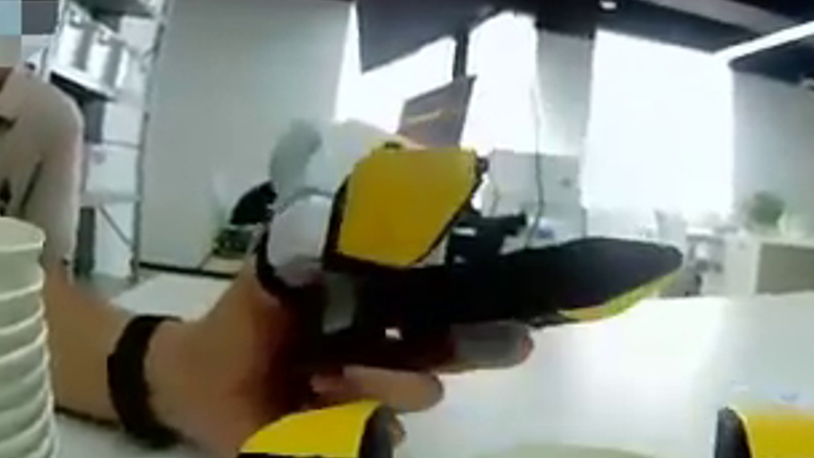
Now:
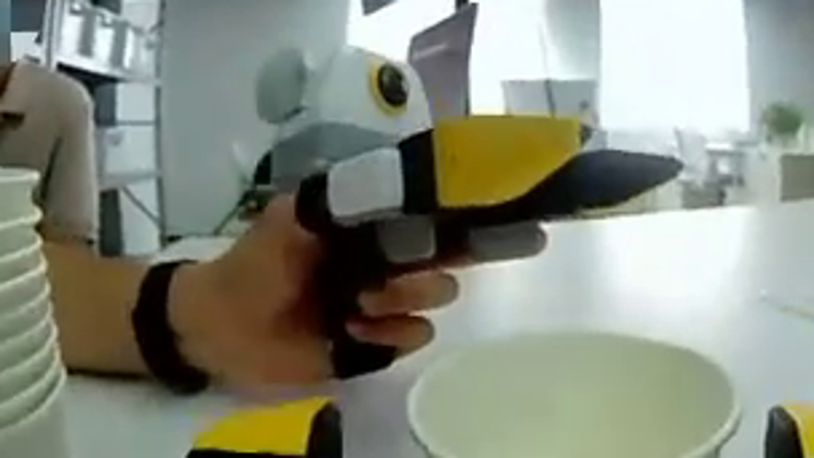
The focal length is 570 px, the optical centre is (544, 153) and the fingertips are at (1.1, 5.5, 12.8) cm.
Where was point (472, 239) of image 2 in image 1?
[454, 337]
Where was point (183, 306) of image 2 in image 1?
[160, 363]
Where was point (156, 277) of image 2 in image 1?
[137, 329]
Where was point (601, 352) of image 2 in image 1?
out of view
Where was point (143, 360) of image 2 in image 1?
[114, 410]
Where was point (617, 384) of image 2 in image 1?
out of view
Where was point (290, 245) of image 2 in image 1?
[261, 313]
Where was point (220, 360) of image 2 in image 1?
[191, 420]
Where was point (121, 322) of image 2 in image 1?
[97, 369]
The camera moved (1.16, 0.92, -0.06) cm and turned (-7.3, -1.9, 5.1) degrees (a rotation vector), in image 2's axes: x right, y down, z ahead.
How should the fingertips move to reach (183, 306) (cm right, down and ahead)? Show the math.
Same point in image 1: (160, 363)
Lens distortion: too large to triangulate
Depth by eye: about 23.3 cm
Right of the camera: about -17.9 cm
Down from the camera: about 7.6 cm
Offset = (right, down, depth) - fingertips = (-17.9, 7.6, 23.3) - (1.1, 5.5, 12.8) = (-19.0, 2.1, 10.5) cm
Would closing now pinch that exact spot? no
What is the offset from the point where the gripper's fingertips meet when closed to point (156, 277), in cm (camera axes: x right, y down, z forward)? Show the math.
Same point in image 1: (137, 329)
Lens distortion: too large to triangulate
Depth by eye: about 23.9 cm
Right of the camera: about -20.1 cm
Down from the camera: about 6.4 cm
Offset = (right, down, depth) - fingertips = (-20.1, 6.4, 23.9) - (1.1, 5.5, 12.8) = (-21.2, 0.9, 11.1) cm
Would closing now pinch that exact spot? no
